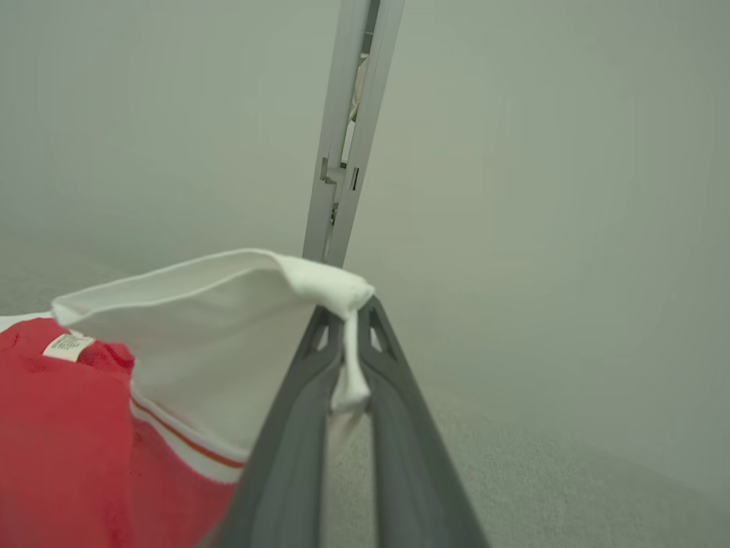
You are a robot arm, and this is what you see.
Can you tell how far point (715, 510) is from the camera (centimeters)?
Point (715, 510) sits about 32.4 cm away.
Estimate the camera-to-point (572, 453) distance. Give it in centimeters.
33.8 cm.
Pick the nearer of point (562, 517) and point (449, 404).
Point (562, 517) is nearer.
